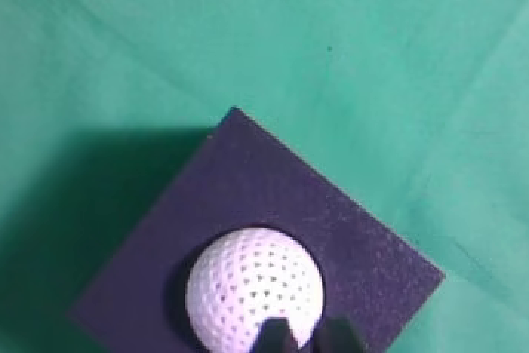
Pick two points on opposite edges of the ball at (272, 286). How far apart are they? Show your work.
Physical size ≈ 4.1 cm
Opposite edges: (186, 314), (319, 271)
Size in the image = √((319 - 186)² + (314 - 271)²) = 140 px
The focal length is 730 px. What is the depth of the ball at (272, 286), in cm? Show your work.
Distance from the camera = focal length · physical size / size in the image = 730 · 4.1 / 140 = 21.4 cm
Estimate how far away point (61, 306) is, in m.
0.31
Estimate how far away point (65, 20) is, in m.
0.32
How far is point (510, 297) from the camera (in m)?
0.31
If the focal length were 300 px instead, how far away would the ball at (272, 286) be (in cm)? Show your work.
Distance from the camera = focal length · physical size / size in the image = 300 · 4.1 / 140 = 8.8 cm
